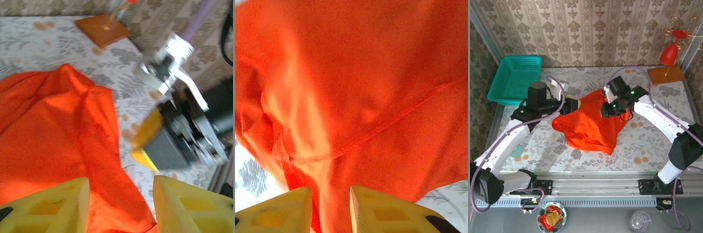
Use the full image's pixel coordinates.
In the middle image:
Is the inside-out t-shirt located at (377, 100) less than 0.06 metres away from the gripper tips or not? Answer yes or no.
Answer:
No.
